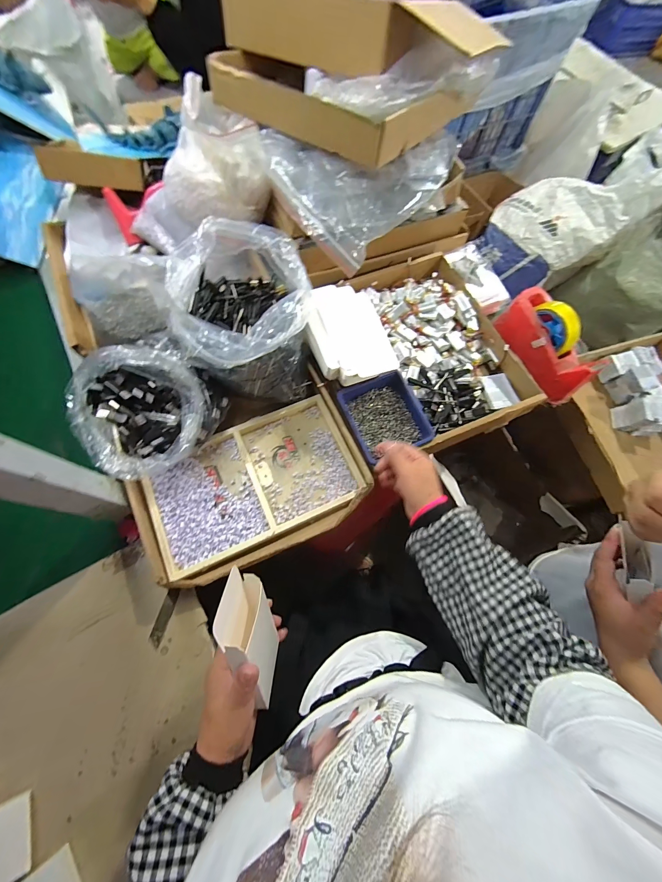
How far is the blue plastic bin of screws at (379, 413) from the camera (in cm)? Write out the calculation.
Opposite edges: (384, 373), (420, 447)
Real size ≈ 14.2 cm
Size in the image = √((420 − 384)² + (447 − 373)²) = 82 px
Focal length ≈ 320 px
Distance = focal length × real size ÷ size in the image = 320 × 14.2 ÷ 82 = 55.4 cm
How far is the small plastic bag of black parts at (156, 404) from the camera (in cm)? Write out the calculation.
Opposite edges: (65, 404), (226, 404)
Real size ≈ 24.9 cm
Size in the image = 226 − 65 = 161 px
Distance = focal length × real size ÷ size in the image = 320 × 24.9 ÷ 161 = 49.5 cm
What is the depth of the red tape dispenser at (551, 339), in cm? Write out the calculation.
Opposite edges: (516, 296), (584, 385)
Real size ≈ 20.4 cm
Size in the image = √((584 − 516)² + (385 − 296)²) = 112 px
Distance = focal length × real size ÷ size in the image = 320 × 20.4 ÷ 112 = 58.3 cm
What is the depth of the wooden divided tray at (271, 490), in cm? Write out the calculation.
Opposite edges: (155, 538), (359, 452)
Real size ≈ 36.6 cm
Size in the image = √((359 − 155)² + (538 − 452)²) = 221 px
Distance = focal length × real size ÷ size in the image = 320 × 36.6 ÷ 221 = 53.0 cm
